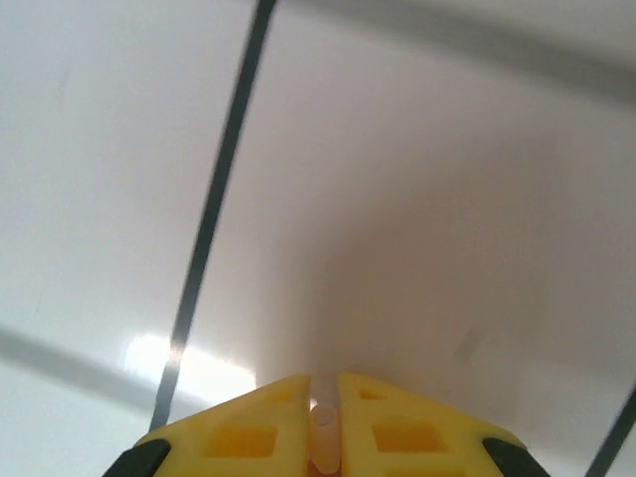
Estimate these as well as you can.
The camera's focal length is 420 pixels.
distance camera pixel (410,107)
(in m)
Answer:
0.084
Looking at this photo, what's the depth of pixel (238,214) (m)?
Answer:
0.093
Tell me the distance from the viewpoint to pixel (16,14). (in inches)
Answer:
3.5
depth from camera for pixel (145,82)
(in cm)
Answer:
8.9
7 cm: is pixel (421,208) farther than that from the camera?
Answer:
yes
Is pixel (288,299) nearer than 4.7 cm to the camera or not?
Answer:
no
